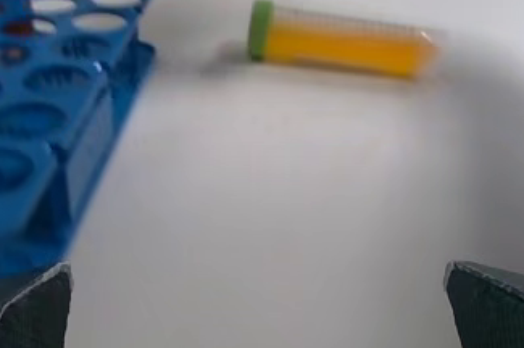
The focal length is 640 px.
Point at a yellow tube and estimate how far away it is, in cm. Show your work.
Pixel: (287, 34)
Edges: (250, 29), (435, 51)
Size in pixels = sqrt((435 - 250)^2 + (51 - 29)^2) = 186 px
True size ≈ 11.4 cm
Depth = focal length * true size / size in pixels = 640 * 11.4 / 186 = 39.2 cm
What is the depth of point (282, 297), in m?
0.228
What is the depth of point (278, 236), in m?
0.256
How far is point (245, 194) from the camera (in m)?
0.279
